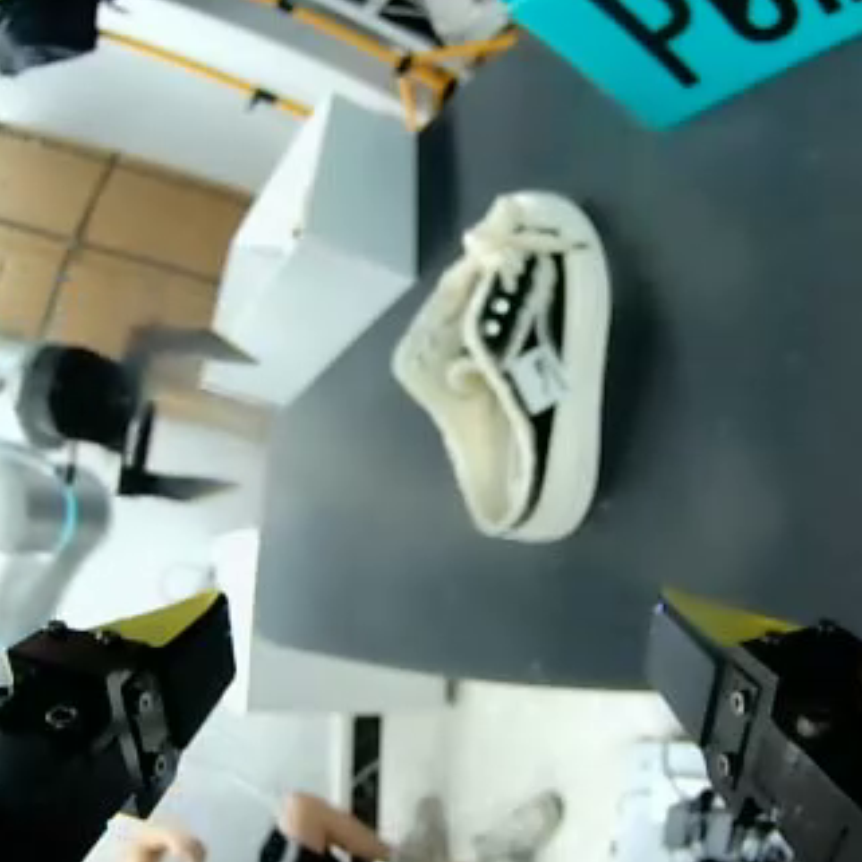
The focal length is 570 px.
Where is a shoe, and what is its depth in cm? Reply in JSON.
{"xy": [500, 358], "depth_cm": 32.9}
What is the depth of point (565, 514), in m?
0.34
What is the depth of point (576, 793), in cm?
104.6
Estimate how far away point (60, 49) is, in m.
1.08
